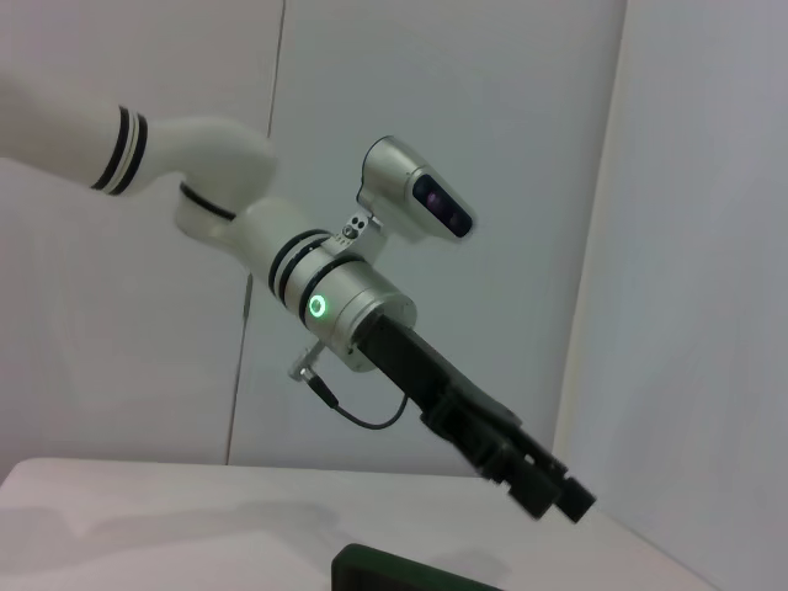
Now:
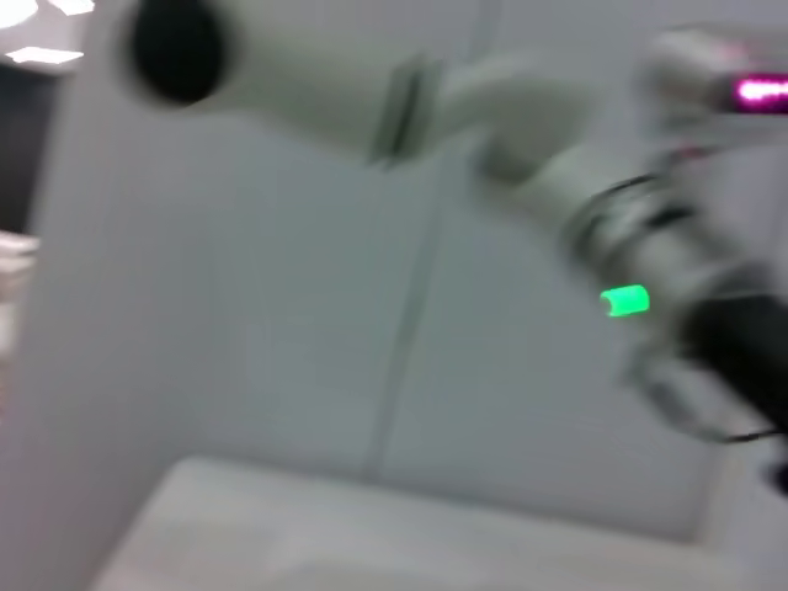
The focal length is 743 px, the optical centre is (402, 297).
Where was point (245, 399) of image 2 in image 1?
[67, 408]
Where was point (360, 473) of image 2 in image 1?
[199, 467]
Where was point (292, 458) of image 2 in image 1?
[125, 462]
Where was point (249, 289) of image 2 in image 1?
[58, 294]
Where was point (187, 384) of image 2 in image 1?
[0, 399]
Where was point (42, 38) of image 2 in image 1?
out of view
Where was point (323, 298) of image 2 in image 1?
[141, 295]
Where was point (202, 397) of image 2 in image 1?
[18, 410]
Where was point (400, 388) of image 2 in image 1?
[234, 378]
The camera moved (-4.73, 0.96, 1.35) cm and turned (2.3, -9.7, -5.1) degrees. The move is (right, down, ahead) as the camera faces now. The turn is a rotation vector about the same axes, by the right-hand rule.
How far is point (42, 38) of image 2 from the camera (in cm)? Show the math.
Match in image 1: out of view, so can't triangulate
Estimated depth ≈ 249.0 cm
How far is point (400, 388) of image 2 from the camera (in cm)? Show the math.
Match in image 1: (234, 378)
Lens distortion: small
With the camera's turn undone = (234, 378) rotated by (-2.3, 9.7, 5.1) degrees = (354, 397)
Disparity in x = 354 - 400 = -46 px
Pixels from centre = 354 - 402 = -48 px
Depth = (focal length * move right - pixels from centre * move ahead) / disparity = (743 * (-4.73) - (-48) * 1.35) / (-46) = (-3514.39 - (-64.8)) / (-46) = -3449.59 / (-46) = 75.0 cm
